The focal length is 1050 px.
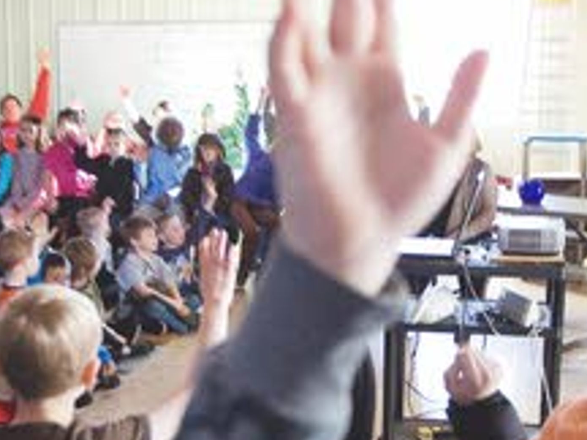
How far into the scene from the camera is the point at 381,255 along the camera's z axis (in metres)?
0.41

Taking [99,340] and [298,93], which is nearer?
[298,93]

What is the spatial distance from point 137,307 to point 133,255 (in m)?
0.29

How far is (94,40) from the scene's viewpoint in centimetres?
987

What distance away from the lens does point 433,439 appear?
370 cm

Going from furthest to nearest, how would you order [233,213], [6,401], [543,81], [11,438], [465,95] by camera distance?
[543,81] → [233,213] → [6,401] → [11,438] → [465,95]

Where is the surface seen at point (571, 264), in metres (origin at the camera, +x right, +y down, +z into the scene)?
(1.73, 0.28, 6.44)

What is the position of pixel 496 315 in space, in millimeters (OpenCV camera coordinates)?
(730, 344, 3731)

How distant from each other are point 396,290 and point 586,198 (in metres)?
6.65

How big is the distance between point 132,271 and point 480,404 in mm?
4329

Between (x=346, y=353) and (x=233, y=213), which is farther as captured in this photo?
(x=233, y=213)

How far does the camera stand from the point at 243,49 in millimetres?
9508

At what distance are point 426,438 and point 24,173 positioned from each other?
432 cm

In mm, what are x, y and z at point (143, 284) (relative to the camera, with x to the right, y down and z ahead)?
(-818, 354, 5712)

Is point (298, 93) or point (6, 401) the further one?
point (6, 401)

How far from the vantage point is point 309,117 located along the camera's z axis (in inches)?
16.6

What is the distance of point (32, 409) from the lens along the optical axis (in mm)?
1538

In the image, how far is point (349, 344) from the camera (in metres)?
0.40

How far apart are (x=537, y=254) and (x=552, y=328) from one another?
277 mm

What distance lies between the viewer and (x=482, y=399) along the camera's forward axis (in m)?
1.56

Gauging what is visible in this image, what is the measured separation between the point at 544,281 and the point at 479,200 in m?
0.97

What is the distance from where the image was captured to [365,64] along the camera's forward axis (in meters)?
0.44

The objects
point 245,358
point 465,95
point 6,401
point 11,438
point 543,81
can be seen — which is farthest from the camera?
point 543,81
